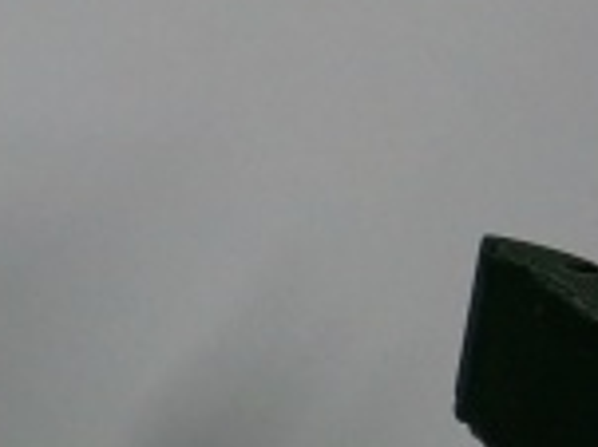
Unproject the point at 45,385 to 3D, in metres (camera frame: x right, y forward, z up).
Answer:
(-0.049, 0.162, -0.032)

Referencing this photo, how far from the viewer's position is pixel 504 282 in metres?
0.098

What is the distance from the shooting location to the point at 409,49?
0.247 metres

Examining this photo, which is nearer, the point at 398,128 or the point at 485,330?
the point at 485,330

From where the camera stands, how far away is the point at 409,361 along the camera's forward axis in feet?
0.619

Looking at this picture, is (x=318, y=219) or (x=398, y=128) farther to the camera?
(x=398, y=128)

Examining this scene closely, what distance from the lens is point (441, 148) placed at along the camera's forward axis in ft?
0.746

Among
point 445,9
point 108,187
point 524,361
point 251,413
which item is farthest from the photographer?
point 445,9

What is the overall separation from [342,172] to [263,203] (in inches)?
0.90

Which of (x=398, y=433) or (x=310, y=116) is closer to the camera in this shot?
(x=398, y=433)

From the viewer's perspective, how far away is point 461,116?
0.775ft

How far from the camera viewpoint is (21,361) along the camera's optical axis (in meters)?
0.163

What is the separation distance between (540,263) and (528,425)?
0.017m

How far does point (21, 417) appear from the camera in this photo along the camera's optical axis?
15.7 centimetres

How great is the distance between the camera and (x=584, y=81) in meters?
0.256

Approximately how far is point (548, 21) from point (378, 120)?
71mm

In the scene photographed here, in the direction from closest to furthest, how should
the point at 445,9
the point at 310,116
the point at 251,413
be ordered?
the point at 251,413, the point at 310,116, the point at 445,9

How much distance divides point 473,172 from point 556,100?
0.128ft

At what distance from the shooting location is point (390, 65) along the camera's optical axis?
0.241 meters

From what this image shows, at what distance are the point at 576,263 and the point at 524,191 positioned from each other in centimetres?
13.0

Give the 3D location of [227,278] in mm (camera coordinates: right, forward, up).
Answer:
(-16, 188, -12)

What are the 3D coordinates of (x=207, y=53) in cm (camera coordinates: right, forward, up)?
(-2.4, 22.6, 4.5)

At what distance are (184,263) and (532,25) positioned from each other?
134 millimetres
